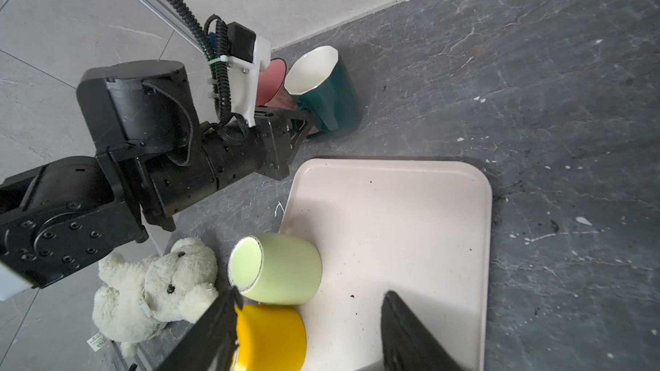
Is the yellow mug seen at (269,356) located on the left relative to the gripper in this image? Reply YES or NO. YES
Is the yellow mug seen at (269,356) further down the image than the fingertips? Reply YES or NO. YES
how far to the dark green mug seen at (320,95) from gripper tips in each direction right: 19mm, then up: 16mm, then forward: 252mm
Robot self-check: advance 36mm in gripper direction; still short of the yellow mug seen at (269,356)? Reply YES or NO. YES
